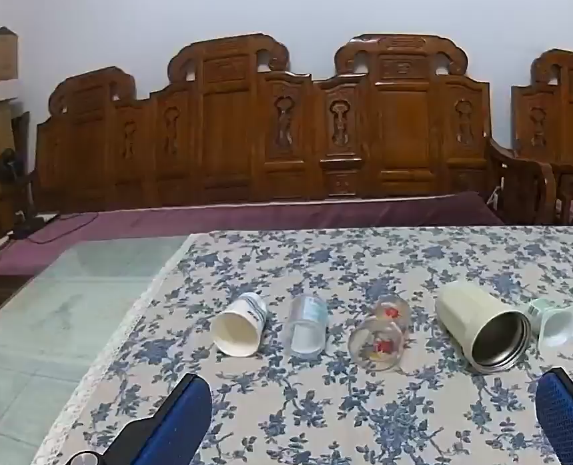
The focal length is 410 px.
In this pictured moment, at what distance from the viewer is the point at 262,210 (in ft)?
4.911

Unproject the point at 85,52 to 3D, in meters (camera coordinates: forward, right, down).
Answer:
(1.680, -1.013, -0.858)

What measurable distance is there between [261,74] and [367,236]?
972 millimetres

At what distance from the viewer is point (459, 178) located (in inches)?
58.40

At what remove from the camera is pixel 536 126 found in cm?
140.3

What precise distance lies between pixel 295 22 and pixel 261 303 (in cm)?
131.6

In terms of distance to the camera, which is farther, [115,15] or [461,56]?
[115,15]

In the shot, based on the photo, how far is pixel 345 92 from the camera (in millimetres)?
1527

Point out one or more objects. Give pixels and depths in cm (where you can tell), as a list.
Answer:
- cream steel-lined tumbler (483, 326)
- clear plastic cup (307, 326)
- pale green cup (552, 324): 46.0 cm
- carved wooden sofa (269, 140): 160.1 cm
- bare glass tabletop (68, 300)
- white paper cup (239, 324): 53.7 cm

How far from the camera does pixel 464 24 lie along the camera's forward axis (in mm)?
1390

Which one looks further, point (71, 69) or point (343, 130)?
point (71, 69)

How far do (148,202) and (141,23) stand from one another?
2.649ft

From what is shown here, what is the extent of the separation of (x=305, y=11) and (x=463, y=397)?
60.32 inches

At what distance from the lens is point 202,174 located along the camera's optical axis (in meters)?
1.664

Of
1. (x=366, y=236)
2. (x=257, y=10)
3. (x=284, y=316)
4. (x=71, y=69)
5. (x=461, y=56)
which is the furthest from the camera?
(x=71, y=69)

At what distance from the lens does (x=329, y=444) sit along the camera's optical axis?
38.9 centimetres

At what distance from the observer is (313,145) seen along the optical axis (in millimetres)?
1573

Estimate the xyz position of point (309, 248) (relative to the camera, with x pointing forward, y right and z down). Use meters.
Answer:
(0.868, 0.049, 0.033)
